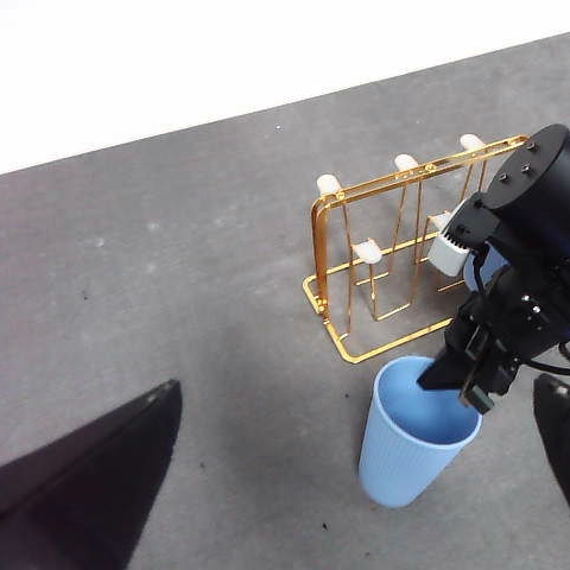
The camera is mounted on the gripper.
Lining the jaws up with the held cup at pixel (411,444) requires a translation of 36 millimetres right and 158 millimetres down.
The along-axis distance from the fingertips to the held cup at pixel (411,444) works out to 190 millimetres.
